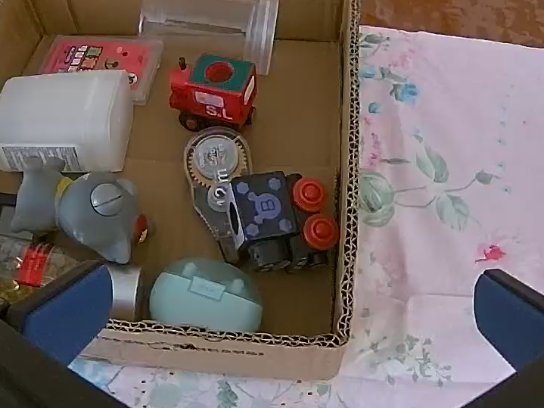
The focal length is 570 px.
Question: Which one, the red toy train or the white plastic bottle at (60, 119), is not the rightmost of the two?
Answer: the white plastic bottle

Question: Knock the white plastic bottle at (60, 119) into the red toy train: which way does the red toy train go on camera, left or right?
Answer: right

